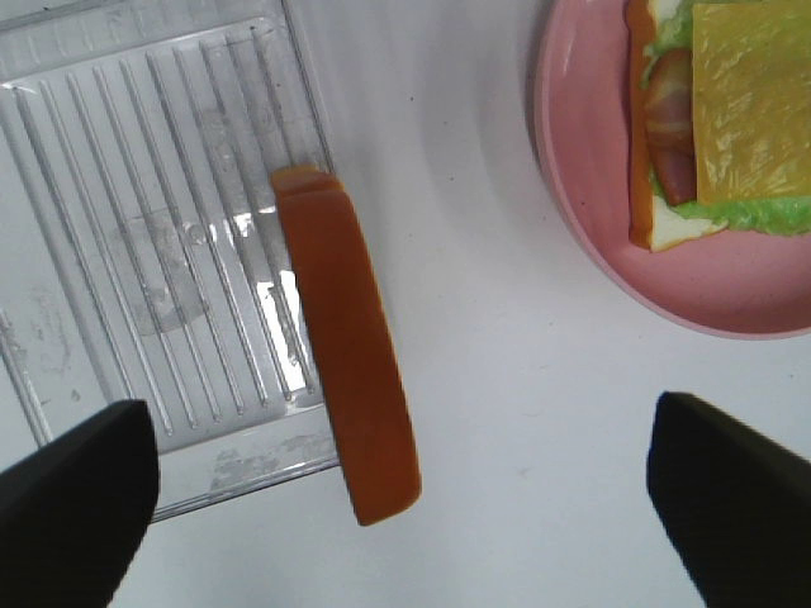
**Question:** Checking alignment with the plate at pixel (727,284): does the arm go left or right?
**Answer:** Right.

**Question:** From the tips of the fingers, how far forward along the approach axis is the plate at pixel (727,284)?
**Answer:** About 17.5 cm.

